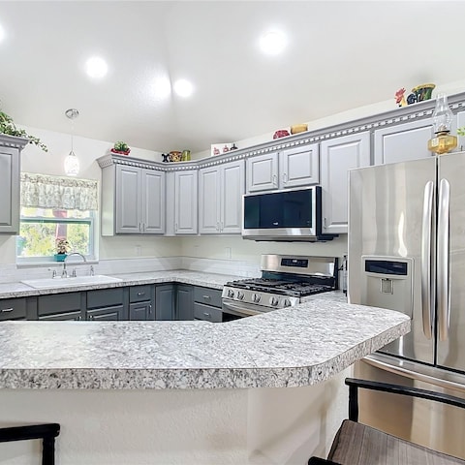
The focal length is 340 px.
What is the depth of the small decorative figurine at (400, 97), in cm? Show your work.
Edge pixels: (401, 88), (399, 107)
Physical size ~ 14.5 cm
Size in the image = sqrt((401 - 399)**2 + (107 - 88)**2) = 19 px
Distance = focal length * physical size / size in the image = 340 * 14.5 / 19 = 259.5 cm
